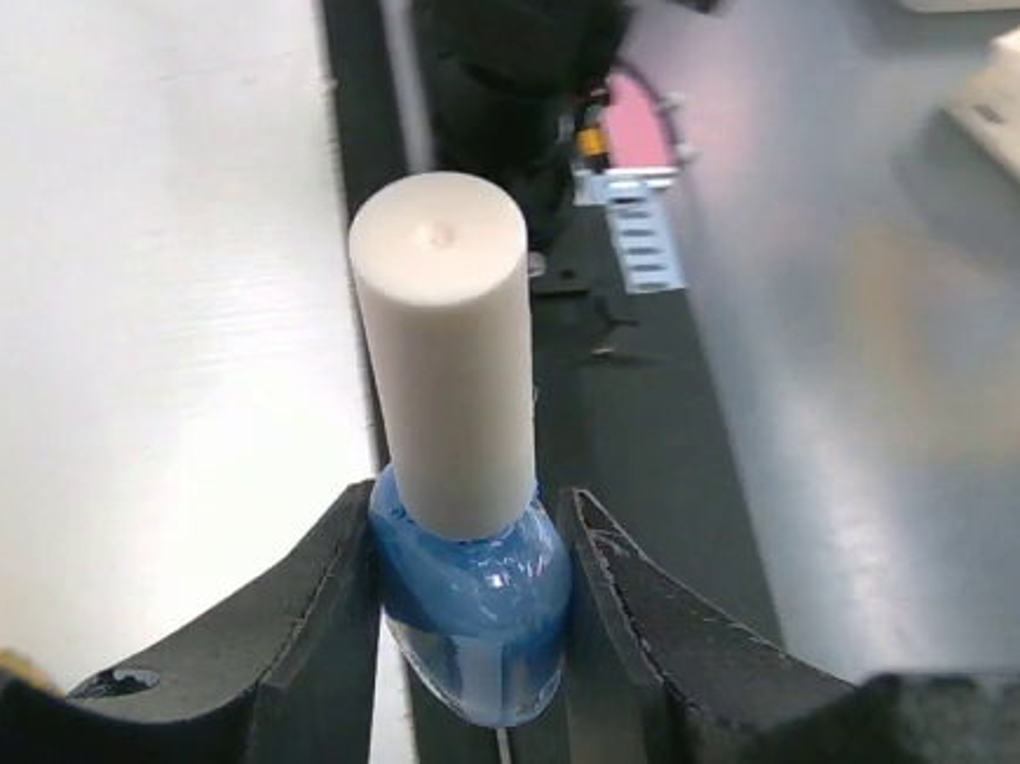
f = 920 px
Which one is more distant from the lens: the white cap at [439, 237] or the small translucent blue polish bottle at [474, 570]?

The small translucent blue polish bottle

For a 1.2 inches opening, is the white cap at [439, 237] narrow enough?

Yes

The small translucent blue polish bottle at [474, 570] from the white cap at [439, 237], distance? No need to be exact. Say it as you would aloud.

Two inches

